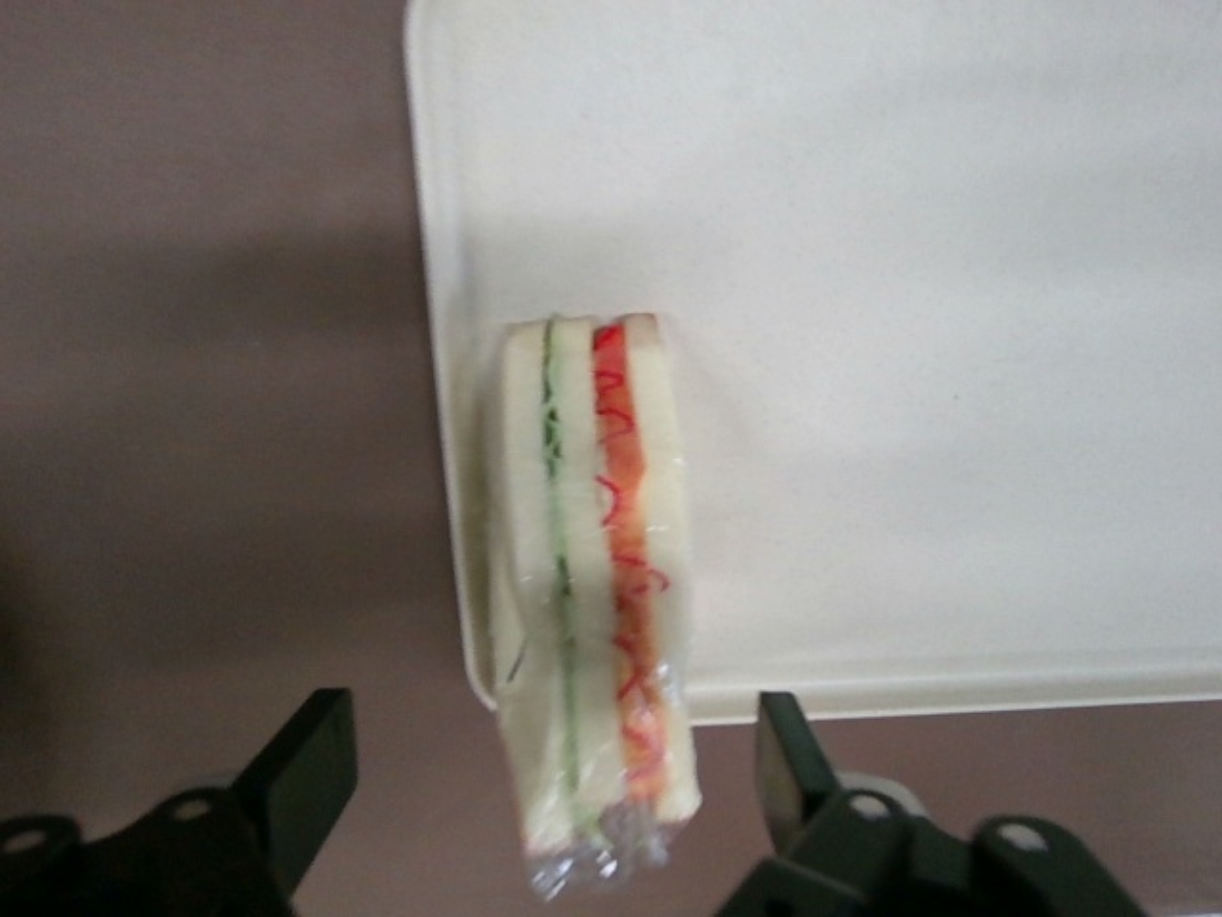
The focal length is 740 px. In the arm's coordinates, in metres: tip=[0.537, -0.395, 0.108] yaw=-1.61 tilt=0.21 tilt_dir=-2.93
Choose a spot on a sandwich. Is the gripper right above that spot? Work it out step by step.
Sandwich: pixel (589, 593)
Going straight down, the gripper lands at: (562, 621)
Offset right in the picture ~ 0.007 m
Offset up in the picture ~ 0.004 m
Picture right, in the arm's axes = (cos(yaw), sin(yaw)) = (cos(-1.61), sin(-1.61)) = (-0.039, -0.999)
Picture up, in the arm's axes = (-sin(yaw), cos(yaw)) = (0.999, -0.039)
Move = offset right * picture right + offset up * picture up = 0.007 * (-0.039, -0.999) + 0.004 * (0.999, -0.039) = (0.004, -0.007) m
New position = tip + move = (0.537, -0.395) + (0.004, -0.007) = (0.541, -0.402) m
Length of the move = sqrt(0.004**2 + (-0.007)**2) = 0.008 m
Lined up (within 0.02 m)? 0.008 < 0.02, so yes
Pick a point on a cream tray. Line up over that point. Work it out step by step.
Cream tray: pixel (917, 287)
Going straight down, the gripper lands at: (562, 621)
Offset right in the picture ~ 0.118 m
Offset up in the picture ~ 0.075 m
Picture right, in the arm's axes = (cos(yaw), sin(yaw)) = (cos(-1.61), sin(-1.61)) = (-0.039, -0.999)
Picture up, in the arm's axes = (-sin(yaw), cos(yaw)) = (0.999, -0.039)
Move = offset right * picture right + offset up * picture up = 0.118 * (-0.039, -0.999) + 0.075 * (0.999, -0.039) = (0.070, -0.121) m
New position = tip + move = (0.537, -0.395) + (0.070, -0.121) = (0.607, -0.516) m
Length of the move = sqrt(0.070**2 + (-0.121)**2) = 0.140 m
Lined up before moving (within 0.02 m)? 0.140 >= 0.02, so no
